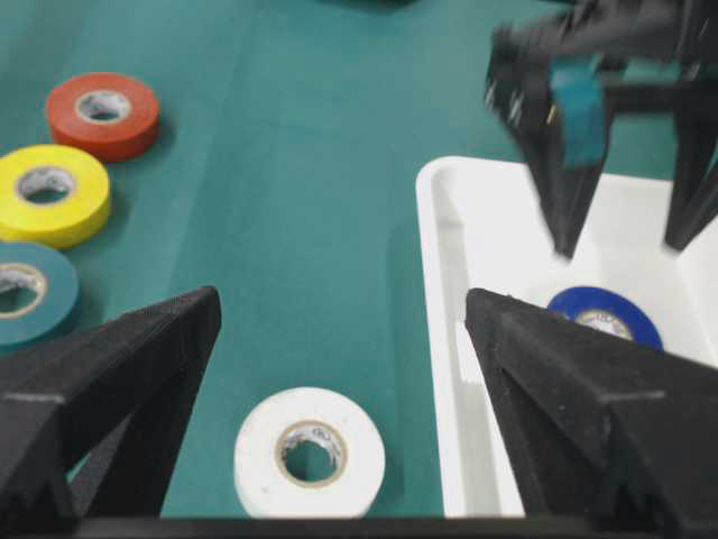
**How big is the depth gap between the spot at 370,48 and the spot at 596,361? Reply in plain English.**
Estimated 19.0 inches.

**Compare the depth of the spot at 324,227 and the spot at 184,391; which is closer to the camera? Reply in plain English.**
Should be the spot at 184,391.

**what is distance of the spot at 222,136 to the camera
Reply in plain English.**
Roughly 19.6 inches.

**nearer the camera? the spot at 470,480 or the spot at 143,426
Reply in plain English.**
The spot at 143,426 is nearer.

**So how far is the spot at 222,136 from the spot at 470,480? Reply in plain English.**
Looks like 11.1 inches.

**I'd like to know the distance between the spot at 596,361 and the spot at 324,227. Reply in plain English.**
14.3 inches

**What distance is there between the spot at 184,391 and the spot at 143,426? Reply in plain English.**
Around 0.4 inches, point to point.

